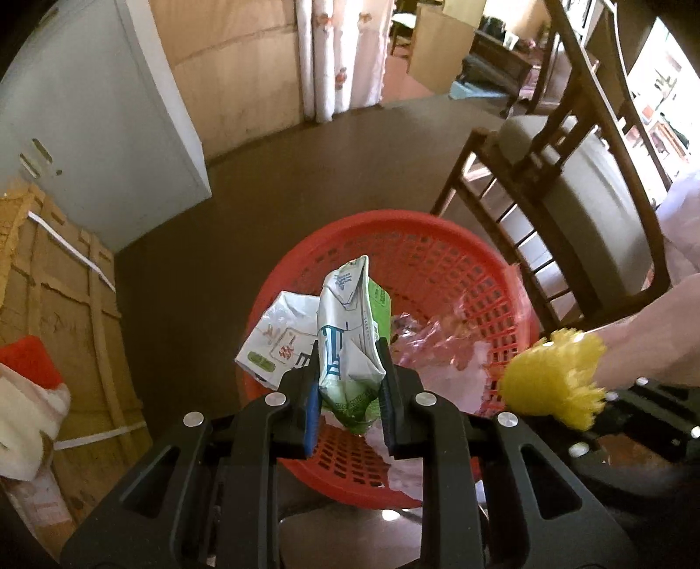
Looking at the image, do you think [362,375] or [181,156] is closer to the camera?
[362,375]

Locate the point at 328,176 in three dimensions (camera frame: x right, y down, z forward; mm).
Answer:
(-85, -390, 969)

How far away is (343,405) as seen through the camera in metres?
0.093

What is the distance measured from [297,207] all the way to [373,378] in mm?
867

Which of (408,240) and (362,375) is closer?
(362,375)

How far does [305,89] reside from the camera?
103.0 cm

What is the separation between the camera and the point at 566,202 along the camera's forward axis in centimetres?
35.5

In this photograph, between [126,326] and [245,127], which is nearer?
[126,326]

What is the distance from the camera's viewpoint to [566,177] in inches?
13.39

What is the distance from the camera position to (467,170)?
1.810ft

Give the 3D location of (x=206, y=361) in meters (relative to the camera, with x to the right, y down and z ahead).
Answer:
(-0.401, 0.227, 0.646)

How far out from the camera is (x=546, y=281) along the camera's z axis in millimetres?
477

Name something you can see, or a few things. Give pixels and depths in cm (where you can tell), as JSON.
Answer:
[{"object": "wooden chair", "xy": [568, 197], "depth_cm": 34.6}, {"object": "crushed green-and-white carton", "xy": [350, 345], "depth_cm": 9.9}, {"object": "white cabinet", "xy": [100, 131]}, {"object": "cardboard crate", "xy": [57, 315]}, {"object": "red basket", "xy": [442, 262], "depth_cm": 21.6}]

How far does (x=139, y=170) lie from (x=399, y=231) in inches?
33.04

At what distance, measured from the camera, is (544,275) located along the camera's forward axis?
480 millimetres

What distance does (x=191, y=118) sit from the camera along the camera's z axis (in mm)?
855

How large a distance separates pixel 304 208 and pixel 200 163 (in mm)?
449

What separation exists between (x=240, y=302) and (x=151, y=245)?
1.464ft
